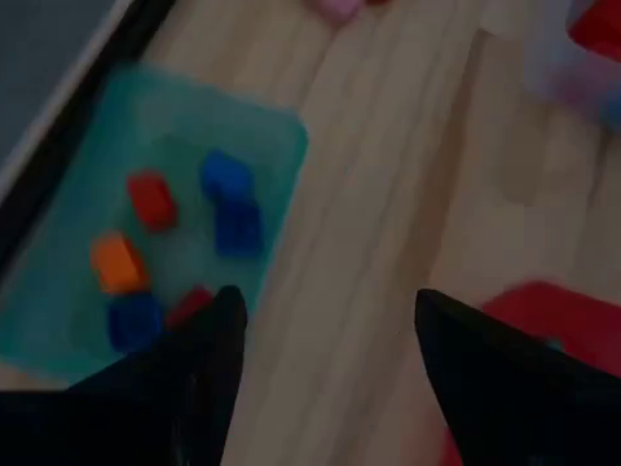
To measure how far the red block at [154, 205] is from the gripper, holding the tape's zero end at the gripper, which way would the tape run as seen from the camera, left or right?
Left.
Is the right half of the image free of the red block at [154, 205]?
Yes.
